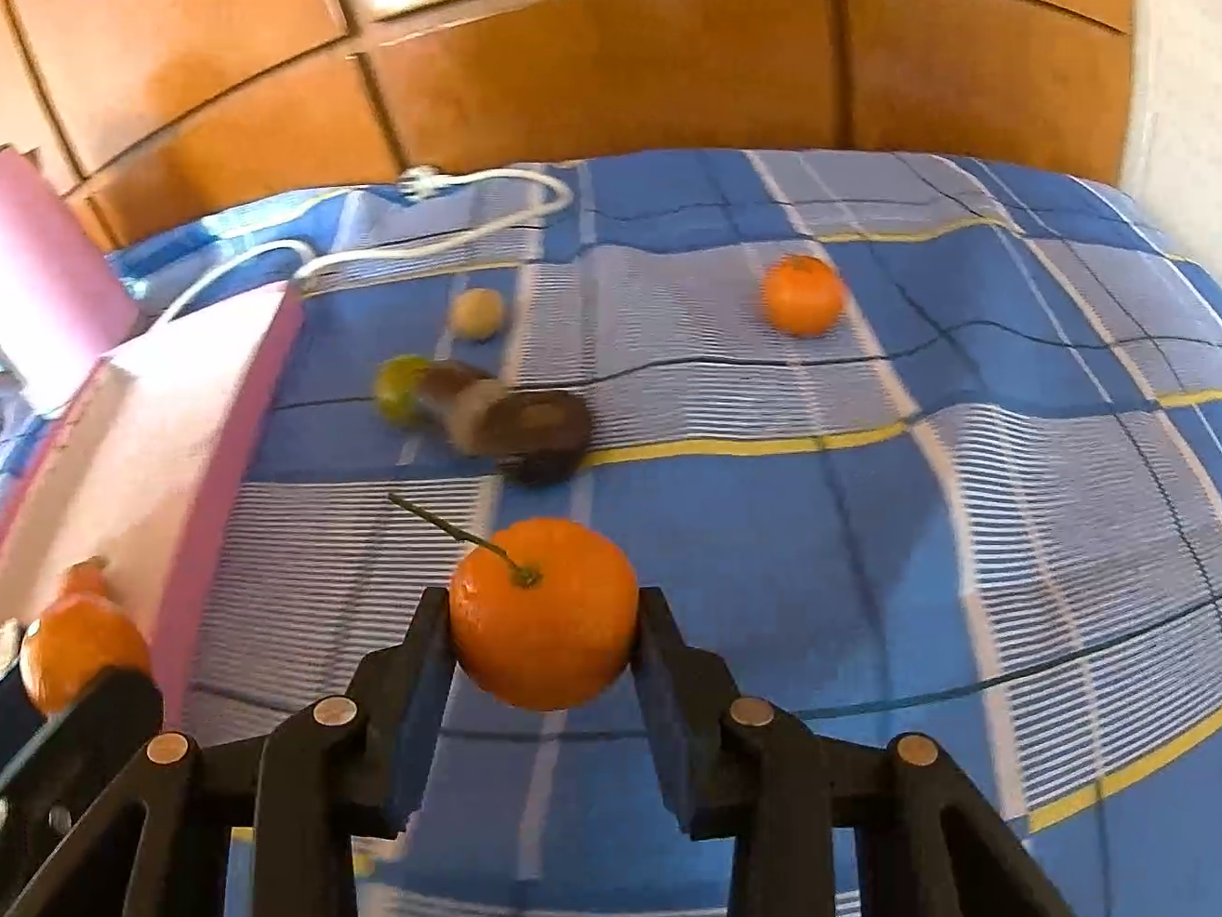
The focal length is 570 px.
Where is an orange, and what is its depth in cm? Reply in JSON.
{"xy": [545, 645], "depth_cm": 10.1}
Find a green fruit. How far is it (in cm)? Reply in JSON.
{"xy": [395, 381], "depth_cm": 24.3}
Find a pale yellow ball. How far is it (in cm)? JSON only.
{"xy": [478, 310], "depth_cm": 28.5}
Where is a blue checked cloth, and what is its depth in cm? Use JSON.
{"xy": [1000, 515], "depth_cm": 15.1}
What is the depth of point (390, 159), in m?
0.454
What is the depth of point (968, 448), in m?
0.164
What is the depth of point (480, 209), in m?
0.382
